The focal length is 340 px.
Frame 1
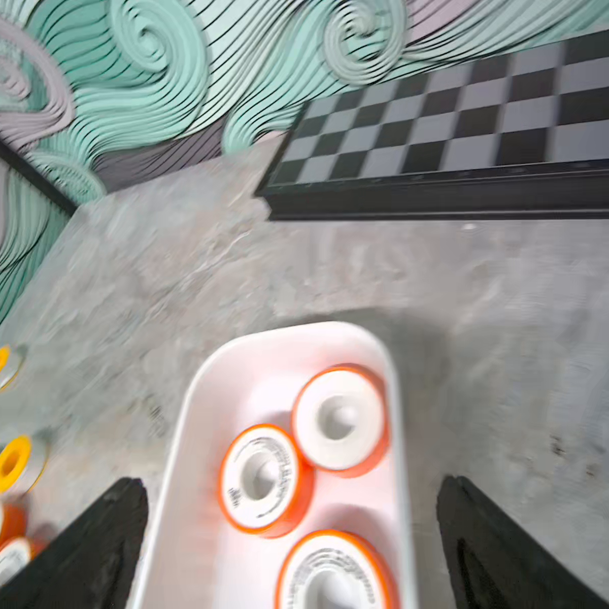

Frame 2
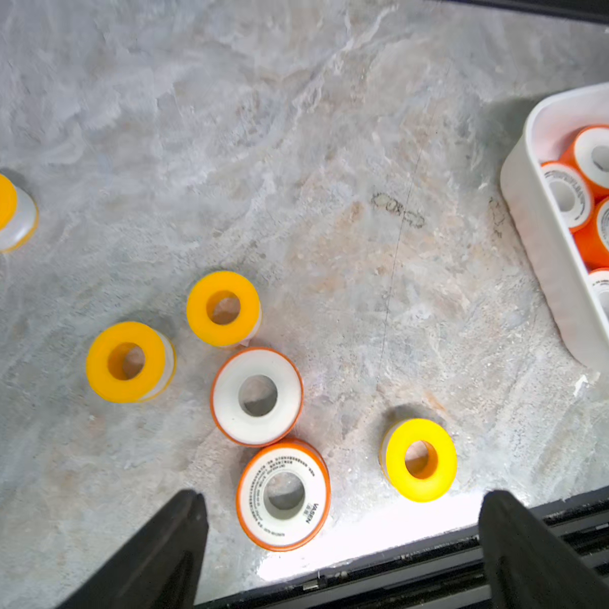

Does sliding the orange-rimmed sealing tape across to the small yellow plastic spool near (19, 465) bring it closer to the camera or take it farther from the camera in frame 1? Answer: Farther.
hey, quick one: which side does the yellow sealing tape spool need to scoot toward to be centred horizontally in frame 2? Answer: Left.
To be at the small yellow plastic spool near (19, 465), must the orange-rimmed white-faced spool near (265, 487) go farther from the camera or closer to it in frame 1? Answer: Farther.
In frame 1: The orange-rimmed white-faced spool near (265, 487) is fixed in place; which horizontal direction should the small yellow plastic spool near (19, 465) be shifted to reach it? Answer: Right.
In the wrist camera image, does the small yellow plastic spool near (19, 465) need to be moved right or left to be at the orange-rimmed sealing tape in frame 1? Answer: Right.
